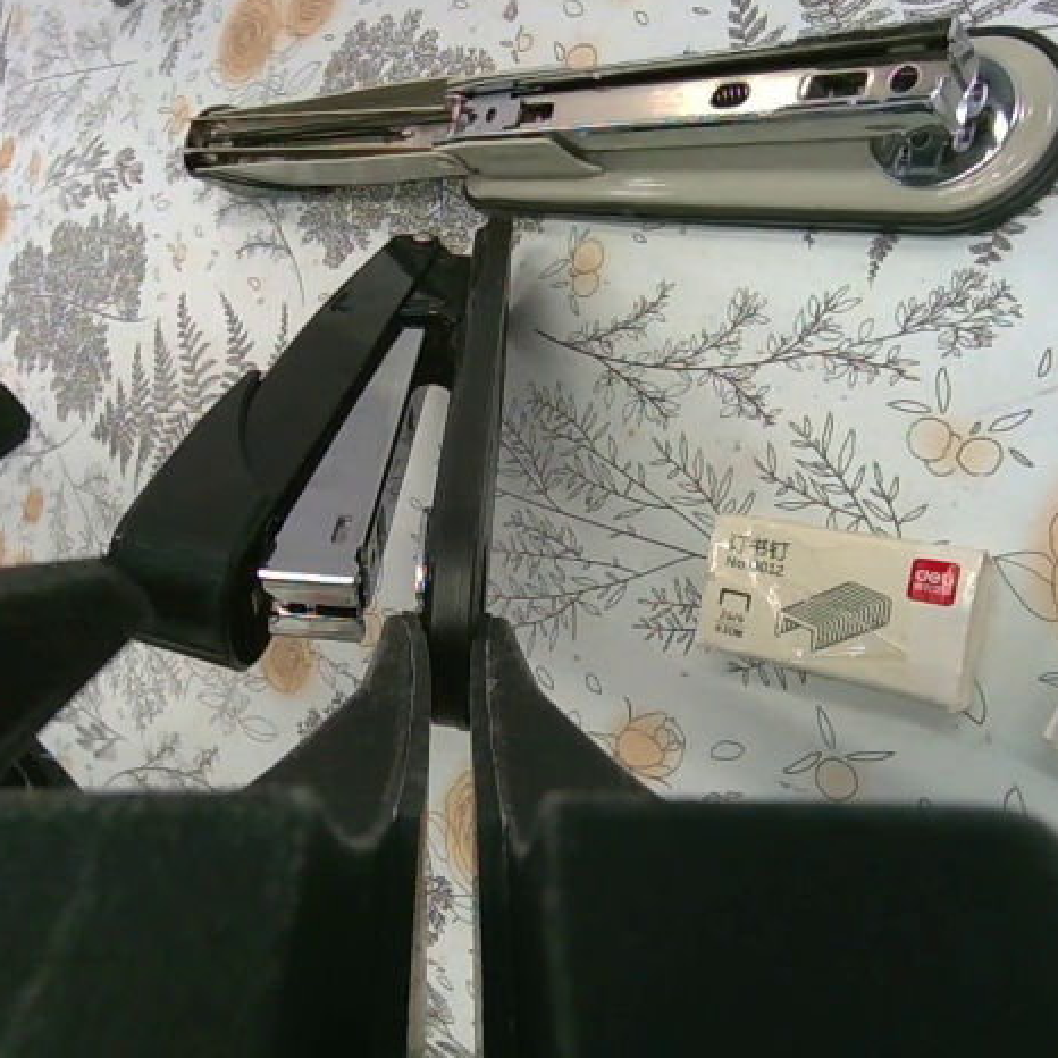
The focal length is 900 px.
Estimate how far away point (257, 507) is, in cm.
15.0
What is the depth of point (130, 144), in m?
0.422
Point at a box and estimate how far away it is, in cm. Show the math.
Position in the image: (882, 614)
Opposite edges: (705, 591), (981, 633)
Apparent size = sqrt((981 - 705)**2 + (633 - 591)**2) = 279 px
Physical size ~ 5.4 cm
Distance = focal length * physical size / apparent size = 900 * 5.4 / 279 = 17.4 cm
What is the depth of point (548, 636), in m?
0.248
